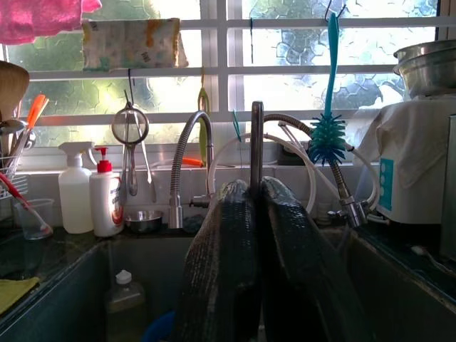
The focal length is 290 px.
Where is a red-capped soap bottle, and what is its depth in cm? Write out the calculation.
Position in the image: (105, 182)
Edge pixels: (102, 147), (108, 235)
Span in the image = sqrt((108 - 102)^2 + (235 - 147)^2) = 88 px
Real span: about 18.2 cm
Depth = focal length * real span / span in the image = 290 * 18.2 / 88 = 60.0 cm
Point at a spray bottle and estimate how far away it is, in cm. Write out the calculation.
Position in the image: (73, 179)
Edge pixels: (76, 142), (76, 233)
Span in the image = 233 - 142 = 91 px
Real span: about 19.3 cm
Depth = focal length * real span / span in the image = 290 * 19.3 / 91 = 61.5 cm
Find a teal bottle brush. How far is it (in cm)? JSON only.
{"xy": [326, 144], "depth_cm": 46.3}
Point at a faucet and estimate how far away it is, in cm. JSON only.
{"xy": [198, 201], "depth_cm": 60.2}
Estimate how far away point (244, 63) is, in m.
0.659
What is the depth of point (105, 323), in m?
0.547
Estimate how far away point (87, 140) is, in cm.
65.0
